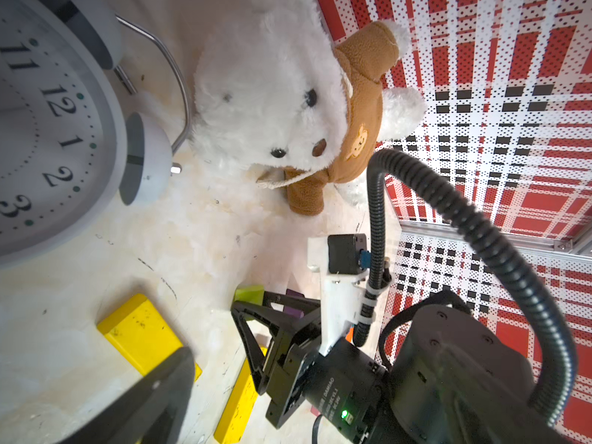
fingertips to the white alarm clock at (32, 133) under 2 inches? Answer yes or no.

No.

